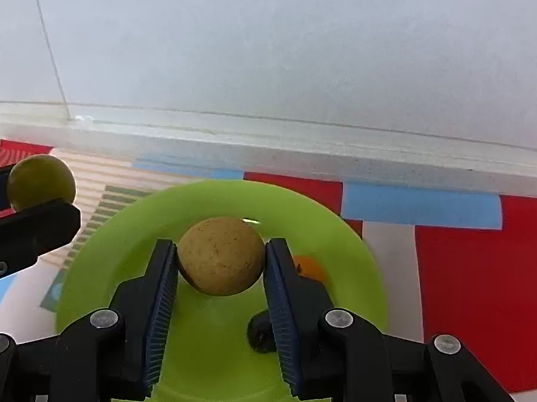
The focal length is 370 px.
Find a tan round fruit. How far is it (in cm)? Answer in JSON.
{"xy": [221, 264], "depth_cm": 10.3}
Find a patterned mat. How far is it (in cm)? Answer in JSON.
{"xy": [508, 278], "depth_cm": 21.8}
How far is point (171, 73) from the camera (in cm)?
30.5
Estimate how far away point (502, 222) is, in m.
0.254
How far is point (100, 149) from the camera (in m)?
0.357
